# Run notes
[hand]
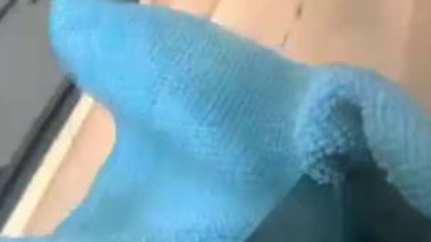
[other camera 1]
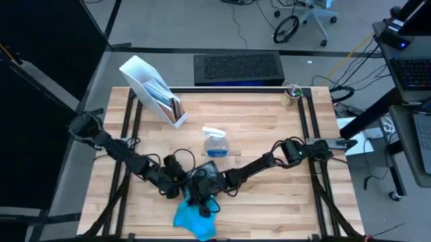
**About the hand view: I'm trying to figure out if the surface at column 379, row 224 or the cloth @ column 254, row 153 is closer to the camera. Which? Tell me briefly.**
The surface at column 379, row 224.

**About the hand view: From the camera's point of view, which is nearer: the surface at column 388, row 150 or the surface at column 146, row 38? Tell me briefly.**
The surface at column 388, row 150 is closer.

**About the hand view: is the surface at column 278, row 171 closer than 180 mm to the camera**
yes

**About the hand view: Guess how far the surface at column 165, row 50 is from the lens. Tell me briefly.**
Around 109 mm.

